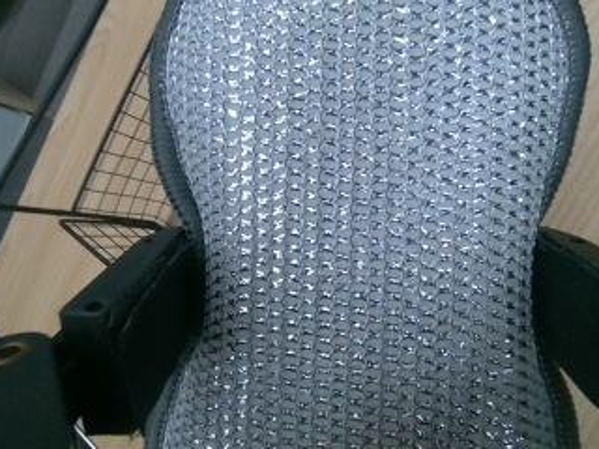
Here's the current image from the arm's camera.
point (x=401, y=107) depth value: 7.7cm
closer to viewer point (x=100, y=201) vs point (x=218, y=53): Point (x=218, y=53)
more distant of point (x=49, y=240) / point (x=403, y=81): Point (x=49, y=240)
